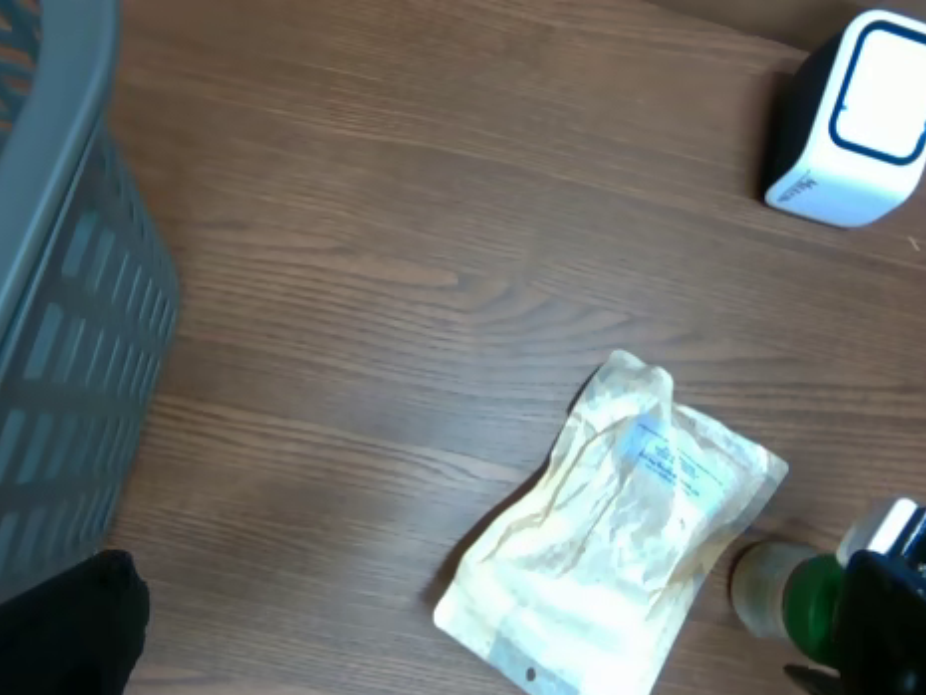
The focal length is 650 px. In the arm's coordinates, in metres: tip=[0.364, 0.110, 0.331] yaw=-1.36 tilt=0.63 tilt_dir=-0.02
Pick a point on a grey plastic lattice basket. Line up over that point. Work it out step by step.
Grey plastic lattice basket: pixel (0, 285)
Going straight down, the gripper lands at: (373, 491)
Error right in the picture ~ -0.103 m
Error up in the picture ~ 0.062 m
Picture right, in the arm's axes = (cos(yaw), sin(yaw)) = (cos(-1.36), sin(-1.36)) = (0.209, -0.978)
Picture up, in the arm's axes = (-sin(yaw), cos(yaw)) = (0.978, 0.209)
Move = error right * picture right + error up * picture up = -0.103 * (0.209, -0.978) + 0.062 * (0.978, 0.209) = (0.039, 0.114) m
Goal = tip + move = (0.364, 0.110) + (0.039, 0.114) = (0.403, 0.224) m
Distance to move = sqrt(0.039**2 + 0.114**2) = 0.120 m
Lined up already (within 0.02 m)? 0.120 >= 0.02, so no
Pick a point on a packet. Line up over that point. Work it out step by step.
Packet: pixel (580, 578)
Going straight down, the gripper lands at: (373, 491)
Error right in the picture ~ 0.132 m
Error up in the picture ~ -0.054 m
Picture right, in the arm's axes = (cos(yaw), sin(yaw)) = (cos(-1.36), sin(-1.36)) = (0.209, -0.978)
Picture up, in the arm's axes = (-sin(yaw), cos(yaw)) = (0.978, 0.209)
Move = error right * picture right + error up * picture up = 0.132 * (0.209, -0.978) + (-0.054) * (0.978, 0.209) = (-0.025, -0.140) m
Goal = tip + move = (0.364, 0.110) + (-0.025, -0.140) = (0.339, -0.030) m
Distance to move = sqrt((-0.025)**2 + (-0.140)**2) = 0.142 m
Lined up already (within 0.02 m)? 0.142 >= 0.02, so no
